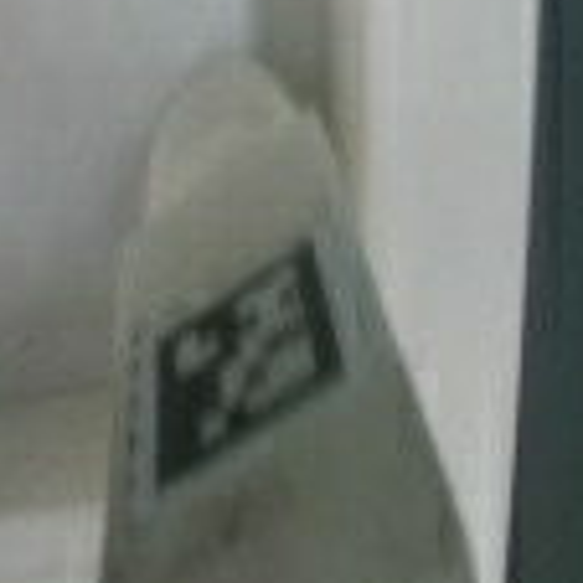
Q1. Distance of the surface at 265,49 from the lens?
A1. 15.2 cm

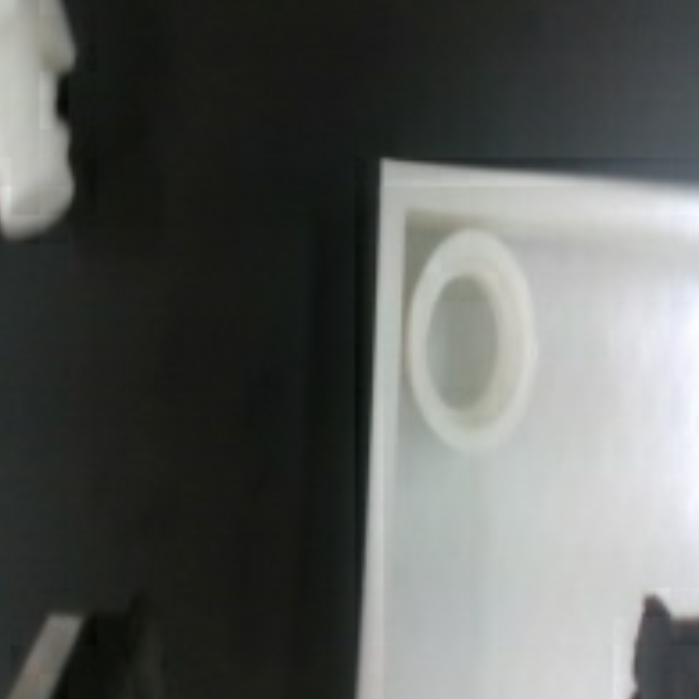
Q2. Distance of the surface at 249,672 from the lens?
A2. 17.5 cm

